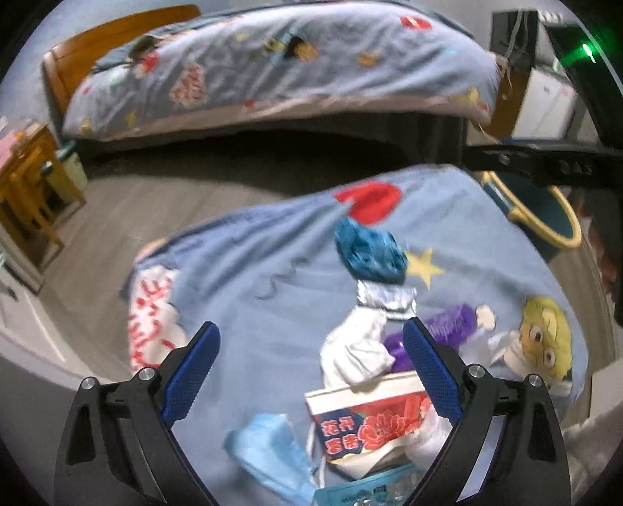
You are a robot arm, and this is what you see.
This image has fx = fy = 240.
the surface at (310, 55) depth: 421 millimetres
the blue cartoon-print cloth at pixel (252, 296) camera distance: 213 millimetres
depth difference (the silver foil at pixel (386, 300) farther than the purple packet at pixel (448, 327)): 39 millimetres
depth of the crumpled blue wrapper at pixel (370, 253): 216 millimetres
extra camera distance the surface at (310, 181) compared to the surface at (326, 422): 547 millimetres
